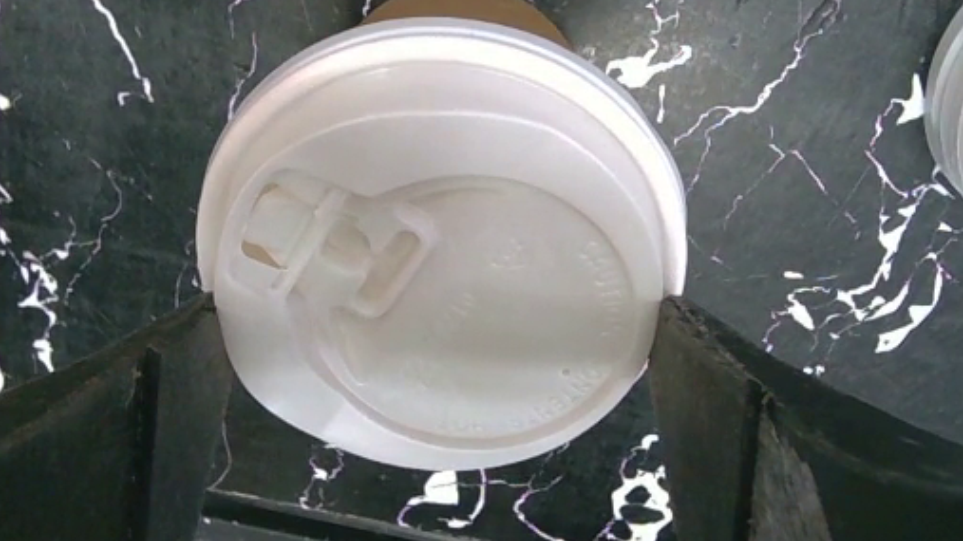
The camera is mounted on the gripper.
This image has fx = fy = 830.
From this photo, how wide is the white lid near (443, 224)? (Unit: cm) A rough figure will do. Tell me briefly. About 8 centimetres, judging by the image.
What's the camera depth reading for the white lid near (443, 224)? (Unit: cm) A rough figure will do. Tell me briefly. Approximately 13 centimetres.
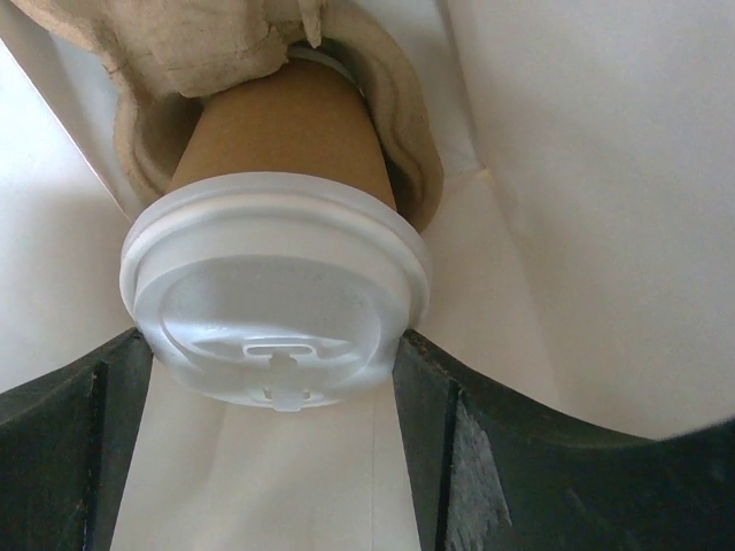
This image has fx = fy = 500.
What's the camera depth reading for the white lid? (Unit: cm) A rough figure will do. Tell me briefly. Approximately 11 centimetres.
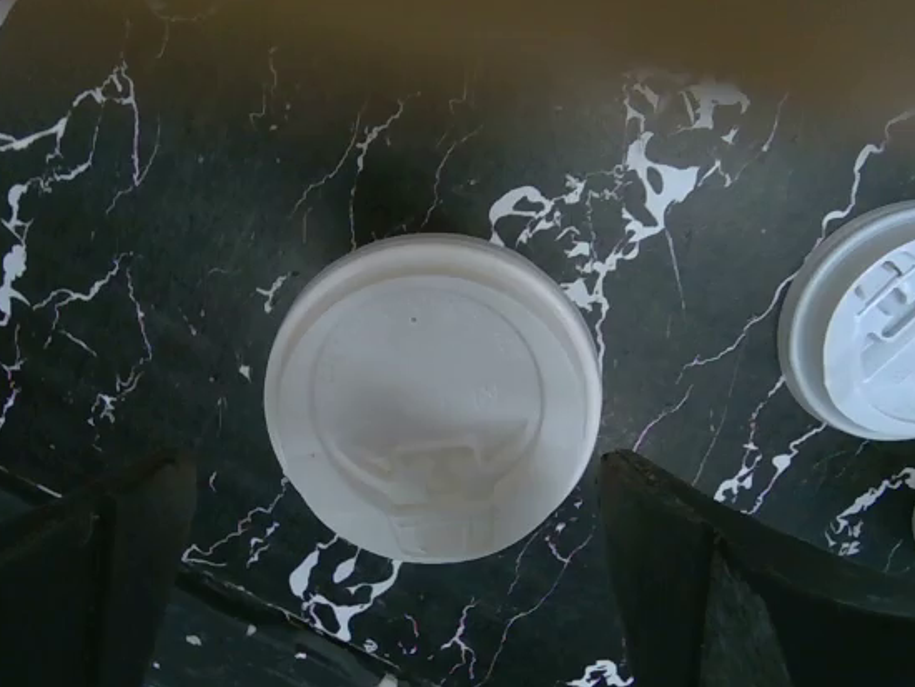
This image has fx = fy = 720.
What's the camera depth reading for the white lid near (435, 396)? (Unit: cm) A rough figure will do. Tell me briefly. Approximately 18 centimetres.
